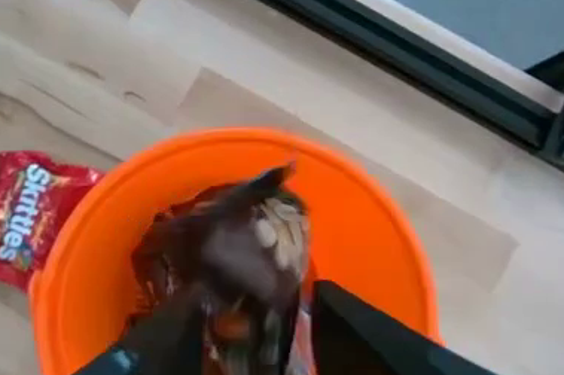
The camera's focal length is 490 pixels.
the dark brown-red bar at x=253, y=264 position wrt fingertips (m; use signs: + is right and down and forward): (-0.003, -0.007, 0.008)
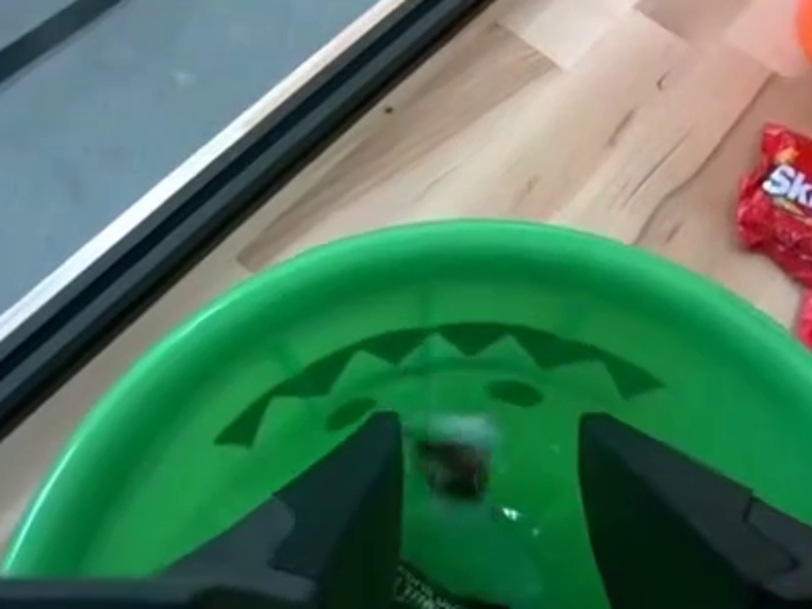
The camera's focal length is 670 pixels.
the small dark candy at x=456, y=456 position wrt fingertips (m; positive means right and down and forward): (-0.003, 0.054, 0.083)
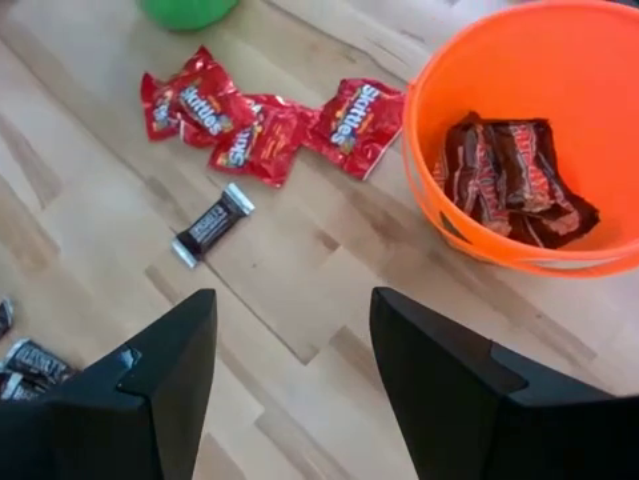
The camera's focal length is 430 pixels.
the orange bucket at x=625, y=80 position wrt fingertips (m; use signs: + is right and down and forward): (0.195, -0.053, 0.162)
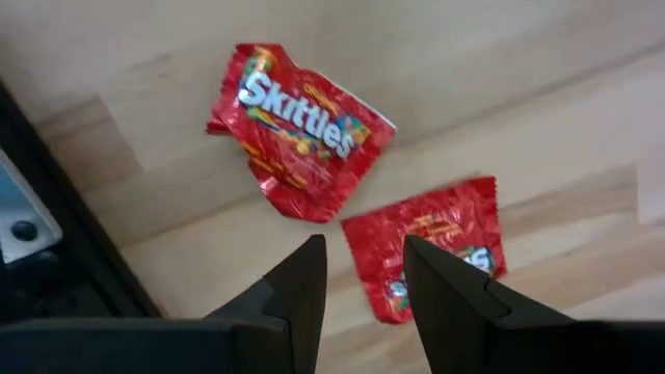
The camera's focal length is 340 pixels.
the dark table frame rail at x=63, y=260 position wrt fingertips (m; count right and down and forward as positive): (-0.133, 0.026, 0.033)
